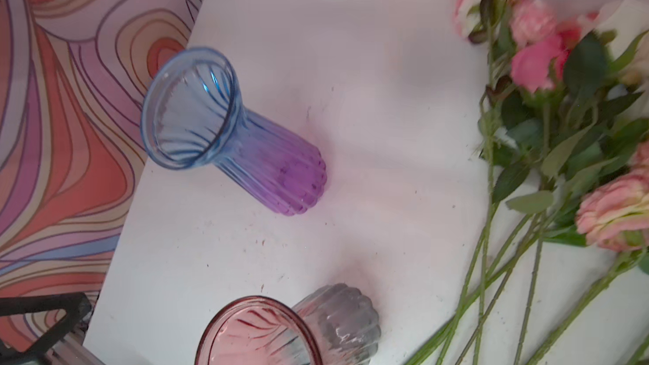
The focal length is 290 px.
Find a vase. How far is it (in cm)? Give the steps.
Position in the image: (283, 174)
Edge pixels: (156, 76), (295, 214)
Span in pixels = √((295 - 156)² + (214 - 76)²) = 196 px
Real span ≈ 21.0 cm
Depth = focal length × real span / span in pixels = 290 × 21.0 / 196 = 31.1 cm
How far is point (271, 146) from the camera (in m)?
0.313
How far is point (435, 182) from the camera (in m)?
0.382
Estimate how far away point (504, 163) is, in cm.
34.6
